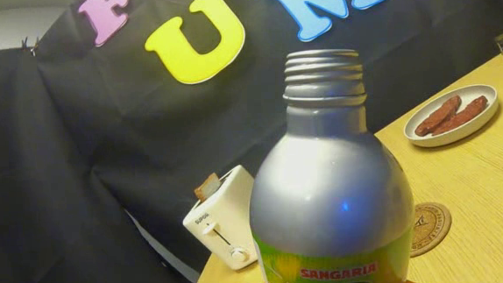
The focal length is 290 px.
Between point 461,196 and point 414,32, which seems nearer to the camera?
point 461,196

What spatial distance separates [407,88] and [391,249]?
72.6 centimetres

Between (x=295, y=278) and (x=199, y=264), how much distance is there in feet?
3.089

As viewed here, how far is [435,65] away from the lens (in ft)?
2.119

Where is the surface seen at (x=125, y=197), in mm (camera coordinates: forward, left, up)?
(887, 435, -192)

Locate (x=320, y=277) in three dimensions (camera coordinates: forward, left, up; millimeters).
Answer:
(81, -20, -51)

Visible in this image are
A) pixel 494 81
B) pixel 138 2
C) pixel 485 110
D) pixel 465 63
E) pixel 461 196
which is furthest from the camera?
pixel 138 2

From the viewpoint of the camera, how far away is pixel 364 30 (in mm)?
670

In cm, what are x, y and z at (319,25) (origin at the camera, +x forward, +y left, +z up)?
(69.4, -15.5, 35.6)

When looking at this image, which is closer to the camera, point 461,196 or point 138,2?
point 461,196

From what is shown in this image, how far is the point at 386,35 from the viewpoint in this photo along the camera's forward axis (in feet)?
2.163

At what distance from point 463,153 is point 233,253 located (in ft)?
1.373

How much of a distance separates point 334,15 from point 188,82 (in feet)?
1.445

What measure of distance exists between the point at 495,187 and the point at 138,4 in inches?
40.50

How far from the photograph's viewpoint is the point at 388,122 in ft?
2.293

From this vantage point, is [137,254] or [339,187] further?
[137,254]

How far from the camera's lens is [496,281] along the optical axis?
138 millimetres

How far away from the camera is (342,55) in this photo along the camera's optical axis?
0.279 feet

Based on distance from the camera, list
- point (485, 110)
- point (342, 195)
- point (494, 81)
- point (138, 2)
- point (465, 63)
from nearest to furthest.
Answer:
point (342, 195), point (485, 110), point (494, 81), point (465, 63), point (138, 2)

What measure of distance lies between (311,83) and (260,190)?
0.142ft

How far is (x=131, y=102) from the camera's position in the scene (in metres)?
0.823

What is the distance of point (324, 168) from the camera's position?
8.4cm

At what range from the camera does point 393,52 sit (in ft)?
2.177
